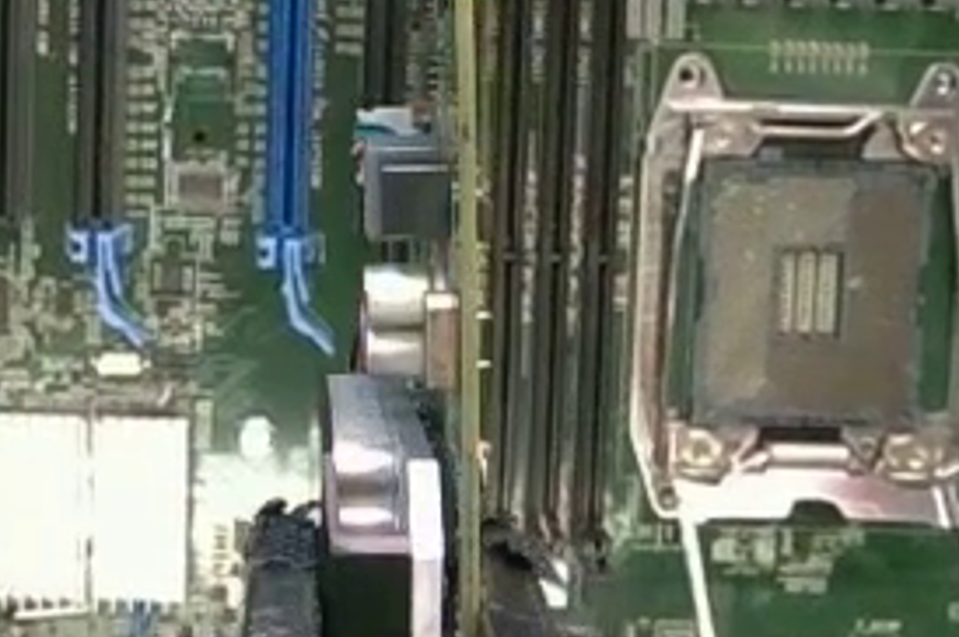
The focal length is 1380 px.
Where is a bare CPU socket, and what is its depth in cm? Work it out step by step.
Position in the image: (792, 299)
Edges: (802, 423), (816, 161)
Size in pixels = √((816 - 802)² + (423 - 161)²) = 262 px
Actual size ≈ 5.8 cm
Distance from the camera = focal length · actual size / size in pixels = 1380 · 5.8 / 262 = 30.5 cm
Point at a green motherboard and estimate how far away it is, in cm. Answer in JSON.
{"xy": [148, 337], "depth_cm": 30.3}
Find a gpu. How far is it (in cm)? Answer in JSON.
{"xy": [386, 547], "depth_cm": 13.0}
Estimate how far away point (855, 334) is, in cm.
30.2
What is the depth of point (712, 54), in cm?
30.0
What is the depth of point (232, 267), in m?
0.30
